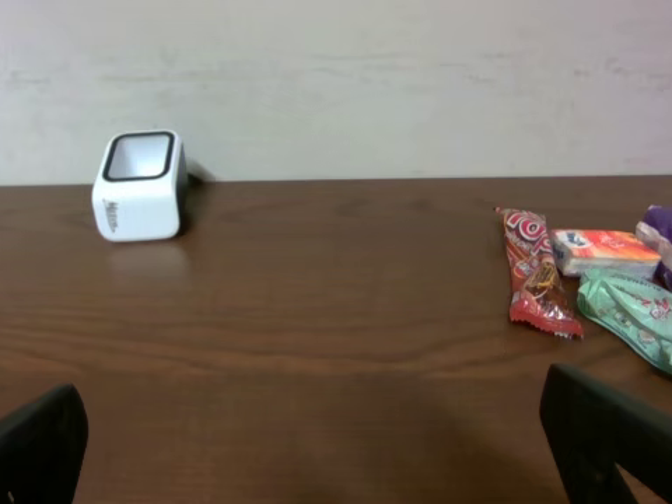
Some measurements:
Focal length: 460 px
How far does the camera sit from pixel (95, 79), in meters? About 0.543 meters.
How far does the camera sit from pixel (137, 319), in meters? About 0.368 meters.
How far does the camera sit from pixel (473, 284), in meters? About 0.411 meters.
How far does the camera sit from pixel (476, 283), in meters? About 0.413 meters.
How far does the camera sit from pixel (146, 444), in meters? About 0.270 meters.
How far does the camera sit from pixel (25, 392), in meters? About 0.301 meters.
